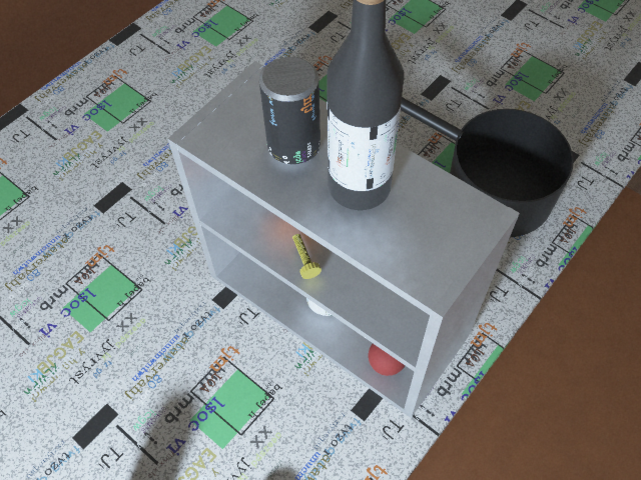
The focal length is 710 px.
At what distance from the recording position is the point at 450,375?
1.11 meters

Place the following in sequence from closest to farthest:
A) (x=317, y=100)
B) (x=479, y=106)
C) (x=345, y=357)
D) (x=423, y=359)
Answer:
(x=317, y=100) → (x=423, y=359) → (x=345, y=357) → (x=479, y=106)

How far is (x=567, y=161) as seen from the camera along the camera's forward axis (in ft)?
3.95

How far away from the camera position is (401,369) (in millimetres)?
1069

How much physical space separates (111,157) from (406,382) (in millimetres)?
691

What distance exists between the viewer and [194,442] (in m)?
1.06

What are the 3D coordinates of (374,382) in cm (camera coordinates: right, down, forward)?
(8.3, 22.0, 109.2)

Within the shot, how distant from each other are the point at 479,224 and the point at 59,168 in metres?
0.85

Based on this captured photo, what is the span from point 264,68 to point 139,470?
62.1 centimetres

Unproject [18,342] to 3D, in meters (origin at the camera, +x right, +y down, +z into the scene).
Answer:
(-0.483, 0.164, 1.153)

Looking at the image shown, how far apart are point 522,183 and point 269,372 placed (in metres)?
0.58

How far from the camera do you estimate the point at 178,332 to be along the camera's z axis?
1.16 metres

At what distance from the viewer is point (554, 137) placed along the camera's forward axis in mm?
1231

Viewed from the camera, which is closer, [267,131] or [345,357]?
[267,131]

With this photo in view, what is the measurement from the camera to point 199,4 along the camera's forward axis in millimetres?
1554

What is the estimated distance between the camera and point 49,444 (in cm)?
106.8

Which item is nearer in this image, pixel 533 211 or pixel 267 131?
pixel 267 131
